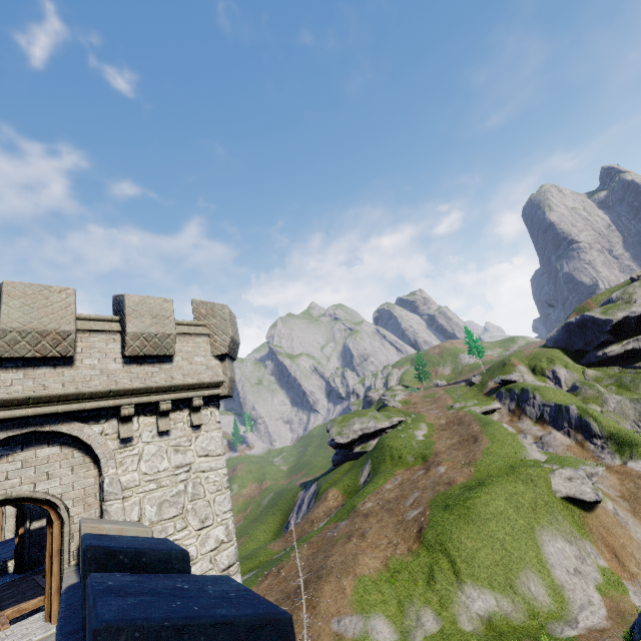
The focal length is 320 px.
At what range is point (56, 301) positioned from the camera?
26.2 feet

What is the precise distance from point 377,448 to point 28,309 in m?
44.5

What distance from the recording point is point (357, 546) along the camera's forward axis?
87.2ft

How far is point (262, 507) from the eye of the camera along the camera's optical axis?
69125mm

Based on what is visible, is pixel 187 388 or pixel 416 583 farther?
pixel 416 583

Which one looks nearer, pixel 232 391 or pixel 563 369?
pixel 232 391

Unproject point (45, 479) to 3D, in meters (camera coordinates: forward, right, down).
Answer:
(7.66, -6.57, 3.79)

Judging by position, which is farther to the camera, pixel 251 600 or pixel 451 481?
pixel 451 481

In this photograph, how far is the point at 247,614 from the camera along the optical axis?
90.7 inches

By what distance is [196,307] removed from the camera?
1152 cm

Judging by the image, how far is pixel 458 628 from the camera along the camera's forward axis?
19.7 meters

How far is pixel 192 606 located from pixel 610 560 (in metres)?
33.3

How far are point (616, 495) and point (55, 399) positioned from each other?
39988mm

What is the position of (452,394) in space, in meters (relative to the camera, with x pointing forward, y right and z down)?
(62.25, 25.58, 14.30)

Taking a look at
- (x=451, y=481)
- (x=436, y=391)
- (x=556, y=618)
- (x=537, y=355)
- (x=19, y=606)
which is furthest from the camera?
(x=436, y=391)

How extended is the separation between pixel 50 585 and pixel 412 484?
107 feet

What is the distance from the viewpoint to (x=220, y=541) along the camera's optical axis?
952cm

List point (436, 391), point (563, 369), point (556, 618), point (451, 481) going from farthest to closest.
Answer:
point (436, 391) → point (563, 369) → point (451, 481) → point (556, 618)

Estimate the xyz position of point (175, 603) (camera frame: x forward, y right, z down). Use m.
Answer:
(2.32, -1.05, 2.05)

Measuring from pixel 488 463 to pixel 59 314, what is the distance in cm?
3634

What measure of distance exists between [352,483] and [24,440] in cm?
4260

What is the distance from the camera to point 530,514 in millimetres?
24453

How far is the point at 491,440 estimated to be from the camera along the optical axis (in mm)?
35938
